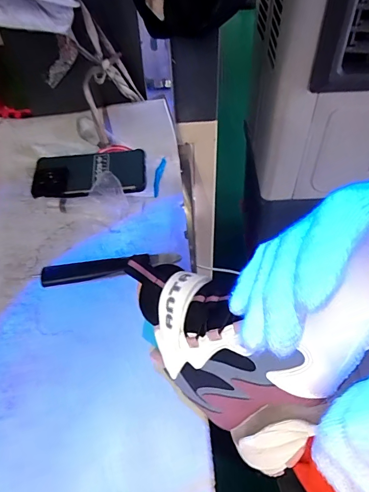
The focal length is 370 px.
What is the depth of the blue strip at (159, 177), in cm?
56.2
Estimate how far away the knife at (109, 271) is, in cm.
46.1
